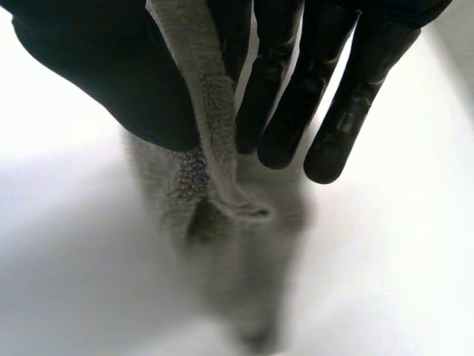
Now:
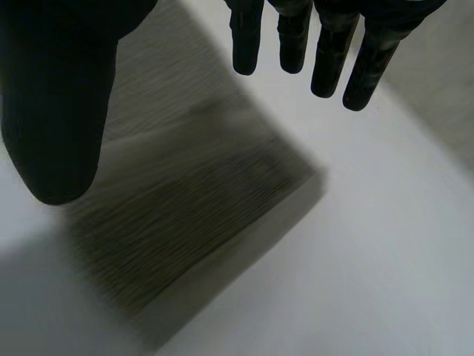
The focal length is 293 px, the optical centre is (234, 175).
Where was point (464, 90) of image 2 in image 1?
out of view
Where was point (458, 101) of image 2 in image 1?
out of view
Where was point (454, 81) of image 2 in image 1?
out of view
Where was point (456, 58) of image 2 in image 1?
out of view
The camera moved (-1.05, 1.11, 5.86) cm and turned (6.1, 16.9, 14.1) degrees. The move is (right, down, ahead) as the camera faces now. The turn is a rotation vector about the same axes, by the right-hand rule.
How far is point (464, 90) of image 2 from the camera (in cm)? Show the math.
Same point in image 1: out of view, so can't triangulate
Depth ~ 50.8 cm
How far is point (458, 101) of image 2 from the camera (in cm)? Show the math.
Same point in image 1: out of view, so can't triangulate
Depth ~ 51.9 cm
